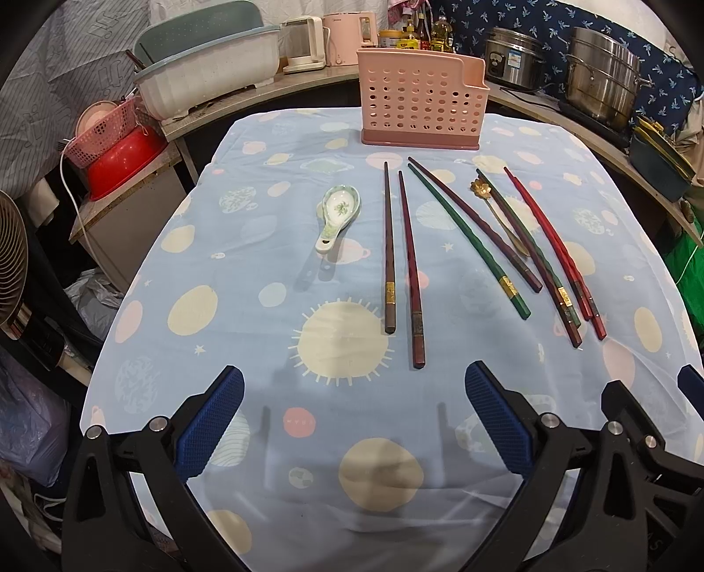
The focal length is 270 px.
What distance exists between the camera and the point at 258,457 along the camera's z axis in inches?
5.27

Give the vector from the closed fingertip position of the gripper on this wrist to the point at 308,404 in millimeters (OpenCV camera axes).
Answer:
(-27, 39, 26)

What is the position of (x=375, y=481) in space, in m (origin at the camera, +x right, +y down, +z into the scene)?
(0.014, 0.112, 0.125)

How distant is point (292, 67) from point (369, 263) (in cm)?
87.2

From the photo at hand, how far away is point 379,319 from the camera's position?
19.2 centimetres

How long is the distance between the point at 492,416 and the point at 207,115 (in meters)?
0.658

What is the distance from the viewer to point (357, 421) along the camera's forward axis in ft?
0.486

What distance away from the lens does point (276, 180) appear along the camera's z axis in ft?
1.050

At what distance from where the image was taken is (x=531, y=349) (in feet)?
0.536

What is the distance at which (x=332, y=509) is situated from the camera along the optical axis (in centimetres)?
11.5

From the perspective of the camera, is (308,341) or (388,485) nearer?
(388,485)

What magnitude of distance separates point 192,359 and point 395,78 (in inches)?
15.05

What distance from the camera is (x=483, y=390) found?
91mm

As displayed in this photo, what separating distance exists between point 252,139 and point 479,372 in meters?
0.483

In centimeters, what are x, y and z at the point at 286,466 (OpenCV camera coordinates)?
(-3.9, 10.7, 13.1)

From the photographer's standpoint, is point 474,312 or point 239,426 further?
point 474,312

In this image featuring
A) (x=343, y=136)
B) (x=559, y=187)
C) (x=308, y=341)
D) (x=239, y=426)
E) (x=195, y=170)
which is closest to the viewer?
(x=239, y=426)

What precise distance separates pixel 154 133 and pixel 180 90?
0.633 ft

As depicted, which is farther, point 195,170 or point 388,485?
point 195,170

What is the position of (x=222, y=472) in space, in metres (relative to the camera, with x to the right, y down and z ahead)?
(-0.081, 0.117, 0.126)

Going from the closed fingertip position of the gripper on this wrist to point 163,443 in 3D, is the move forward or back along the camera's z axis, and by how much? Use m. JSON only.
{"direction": "back", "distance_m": 0.075}

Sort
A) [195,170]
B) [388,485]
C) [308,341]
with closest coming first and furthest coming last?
[388,485] → [308,341] → [195,170]

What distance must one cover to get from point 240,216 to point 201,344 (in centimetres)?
15.8

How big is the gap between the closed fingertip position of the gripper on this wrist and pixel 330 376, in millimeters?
46

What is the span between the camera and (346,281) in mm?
215

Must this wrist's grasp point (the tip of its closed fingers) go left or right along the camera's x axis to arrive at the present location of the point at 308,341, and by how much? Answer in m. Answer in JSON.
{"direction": "left", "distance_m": 0.030}

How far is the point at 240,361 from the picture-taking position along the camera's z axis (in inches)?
7.00
